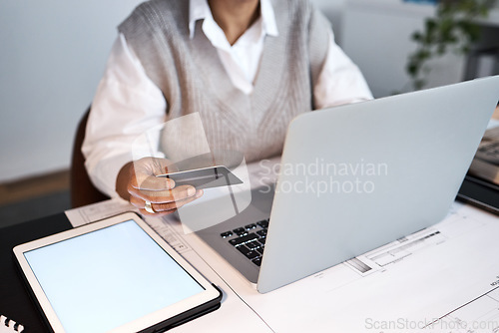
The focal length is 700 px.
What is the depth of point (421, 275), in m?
1.33
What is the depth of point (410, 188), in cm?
133.6
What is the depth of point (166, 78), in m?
1.86
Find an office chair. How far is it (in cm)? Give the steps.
Position in the image: (80, 172)
Opposite edges: (84, 204), (85, 112)
Apparent span = √((85 - 84)² + (204 - 112)²) = 92 px
True span ≈ 25.0 cm
Depth = focal length × true span / apparent span = 700 × 25.0 / 92 = 190.2 cm
